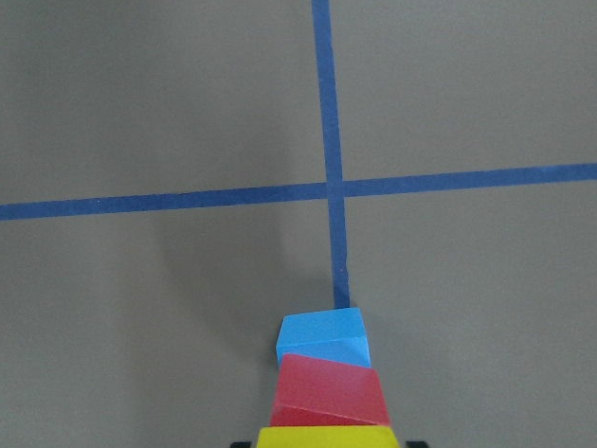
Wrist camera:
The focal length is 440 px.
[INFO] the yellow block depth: 0.157 m
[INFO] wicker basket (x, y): not in frame
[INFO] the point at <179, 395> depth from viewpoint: 0.288 m
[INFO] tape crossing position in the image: <332, 190>
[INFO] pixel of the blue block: <323, 336>
